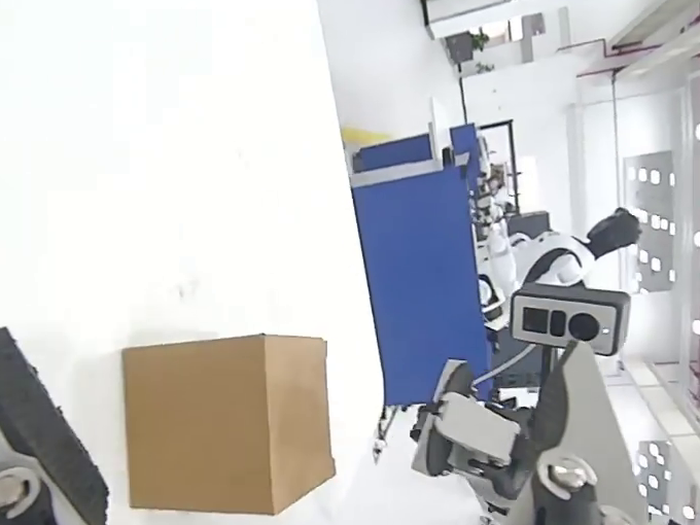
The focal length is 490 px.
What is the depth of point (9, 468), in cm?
7.5
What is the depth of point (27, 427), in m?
0.08
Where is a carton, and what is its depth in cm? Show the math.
Pixel: (225, 423)
Endpoints: (126, 434), (328, 420)
Size in pixels = √((328 - 126)² + (434 - 420)²) = 202 px
Actual size ≈ 10.2 cm
Distance = focal length × actual size / size in pixels = 490 × 10.2 / 202 = 24.7 cm
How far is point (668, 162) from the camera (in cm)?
633.1
